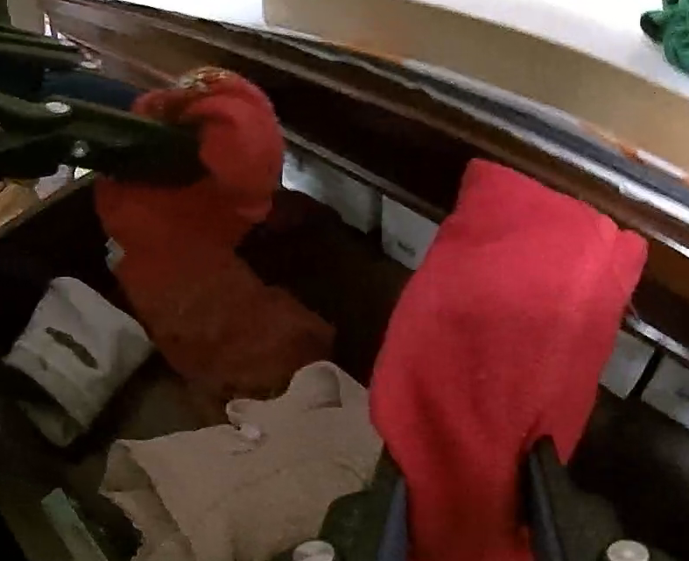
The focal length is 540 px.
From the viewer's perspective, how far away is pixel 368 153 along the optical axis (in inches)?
9.43

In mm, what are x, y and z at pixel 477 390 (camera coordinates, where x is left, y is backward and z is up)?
(-28, -109, -23)

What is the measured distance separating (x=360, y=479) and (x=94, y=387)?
156 mm

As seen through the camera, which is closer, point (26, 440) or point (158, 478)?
point (158, 478)

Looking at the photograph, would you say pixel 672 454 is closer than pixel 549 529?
No

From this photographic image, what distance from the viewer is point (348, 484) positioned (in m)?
0.213

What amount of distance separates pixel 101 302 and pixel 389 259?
18.7cm

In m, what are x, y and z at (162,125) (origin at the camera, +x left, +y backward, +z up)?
(0.056, -0.151, 0.046)

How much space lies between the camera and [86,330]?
0.281m

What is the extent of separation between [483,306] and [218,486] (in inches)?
5.63

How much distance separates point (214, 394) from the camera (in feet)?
0.901

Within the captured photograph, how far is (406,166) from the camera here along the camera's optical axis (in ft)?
0.736

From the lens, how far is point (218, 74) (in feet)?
0.503

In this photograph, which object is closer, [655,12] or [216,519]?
[216,519]

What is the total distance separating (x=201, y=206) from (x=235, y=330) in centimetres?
12.1

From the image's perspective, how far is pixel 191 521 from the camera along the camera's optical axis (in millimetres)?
191

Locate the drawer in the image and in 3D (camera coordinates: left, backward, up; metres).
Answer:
(81, 545), at (0.091, -0.146, -0.082)

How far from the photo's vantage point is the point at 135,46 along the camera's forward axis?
1.176 ft
